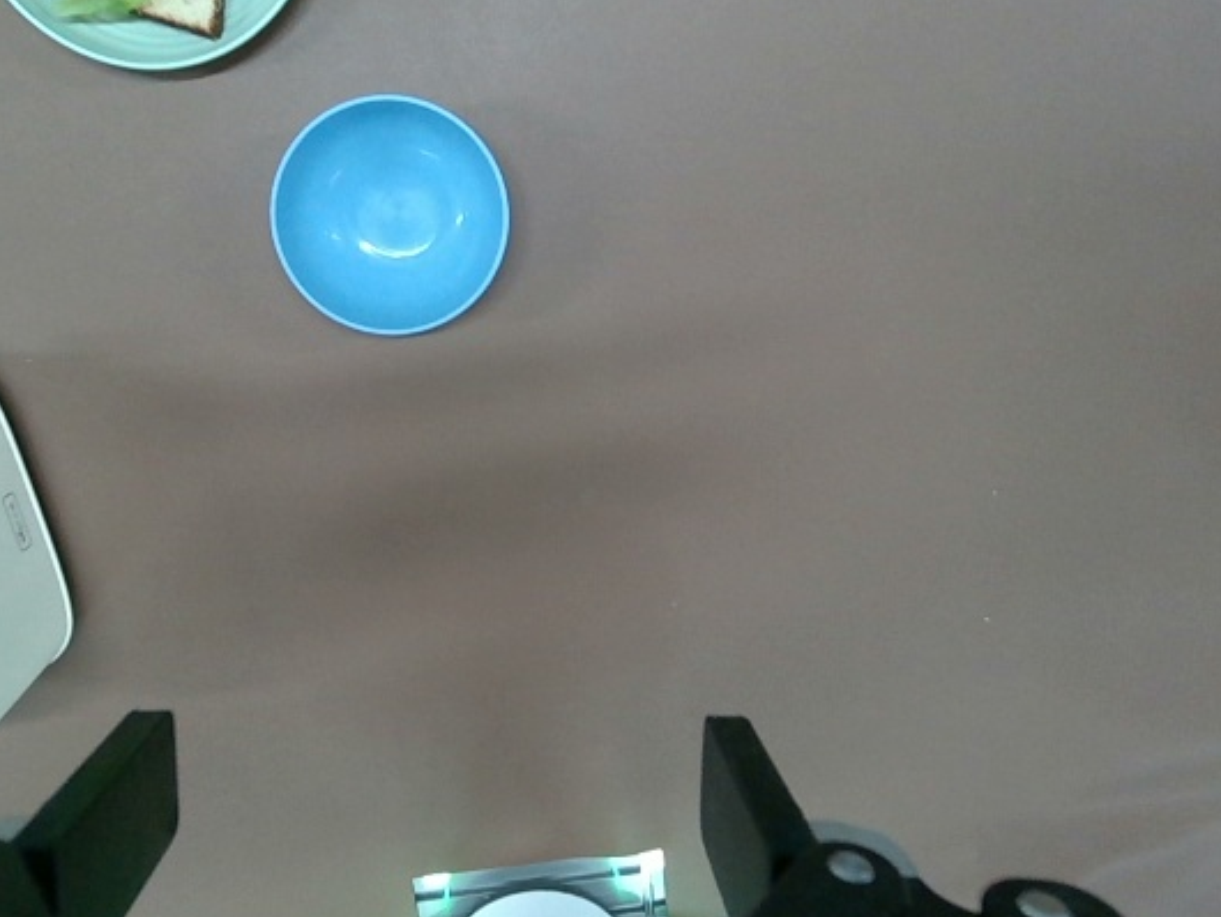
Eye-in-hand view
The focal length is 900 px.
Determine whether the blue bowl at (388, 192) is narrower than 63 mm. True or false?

False

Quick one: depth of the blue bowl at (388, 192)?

The blue bowl at (388, 192) sits about 54 cm away.

